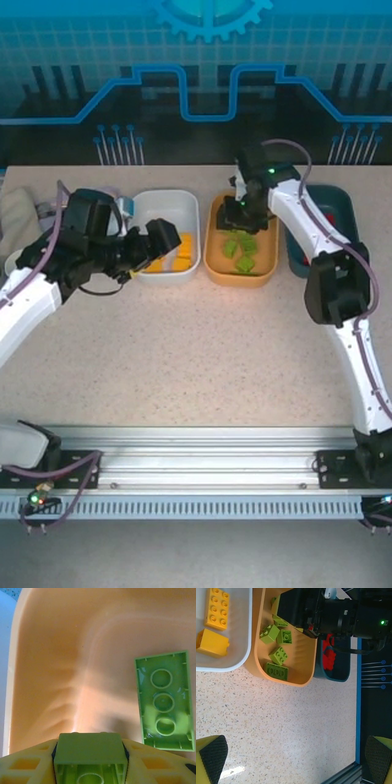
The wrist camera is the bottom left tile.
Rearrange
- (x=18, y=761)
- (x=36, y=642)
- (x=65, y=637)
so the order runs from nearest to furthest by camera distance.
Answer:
(x=18, y=761), (x=36, y=642), (x=65, y=637)

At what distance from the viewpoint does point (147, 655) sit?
0.12 metres

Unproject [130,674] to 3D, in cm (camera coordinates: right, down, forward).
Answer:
(2.5, -0.9, 12.4)

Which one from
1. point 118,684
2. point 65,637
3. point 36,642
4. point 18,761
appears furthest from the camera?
point 118,684

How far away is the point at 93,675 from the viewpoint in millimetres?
133

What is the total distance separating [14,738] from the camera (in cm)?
9.1

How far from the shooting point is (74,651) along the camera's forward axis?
121mm

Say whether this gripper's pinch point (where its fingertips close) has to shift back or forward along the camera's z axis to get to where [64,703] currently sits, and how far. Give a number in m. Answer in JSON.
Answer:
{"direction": "forward", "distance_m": 0.038}

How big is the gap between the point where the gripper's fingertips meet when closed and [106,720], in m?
0.05

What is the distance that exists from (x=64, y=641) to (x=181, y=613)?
0.08 meters

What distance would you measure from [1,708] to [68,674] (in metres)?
0.05

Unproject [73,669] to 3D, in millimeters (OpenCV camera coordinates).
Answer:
(-20, -13, 126)

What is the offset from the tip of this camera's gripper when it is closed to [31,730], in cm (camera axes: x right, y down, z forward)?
(-4.0, -0.6, 1.1)

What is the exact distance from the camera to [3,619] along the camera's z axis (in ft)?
0.34

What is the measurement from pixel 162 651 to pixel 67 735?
3.33 inches

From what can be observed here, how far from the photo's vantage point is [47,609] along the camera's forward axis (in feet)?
0.27

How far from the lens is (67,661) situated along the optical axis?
11.8 centimetres

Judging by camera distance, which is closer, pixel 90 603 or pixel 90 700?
pixel 90 603

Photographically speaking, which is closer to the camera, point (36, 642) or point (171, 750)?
point (36, 642)

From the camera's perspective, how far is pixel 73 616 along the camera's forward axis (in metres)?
0.10

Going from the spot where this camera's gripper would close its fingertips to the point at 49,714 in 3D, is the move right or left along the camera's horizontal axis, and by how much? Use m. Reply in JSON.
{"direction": "left", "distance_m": 0.031}

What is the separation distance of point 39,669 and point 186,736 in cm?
10.7

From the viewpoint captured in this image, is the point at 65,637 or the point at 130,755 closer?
the point at 130,755

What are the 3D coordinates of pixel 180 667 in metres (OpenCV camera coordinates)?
(0.053, -0.012, 0.106)

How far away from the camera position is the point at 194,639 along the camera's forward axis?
0.352 feet

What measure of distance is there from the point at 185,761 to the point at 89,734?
44 mm

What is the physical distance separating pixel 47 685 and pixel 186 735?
0.10 metres
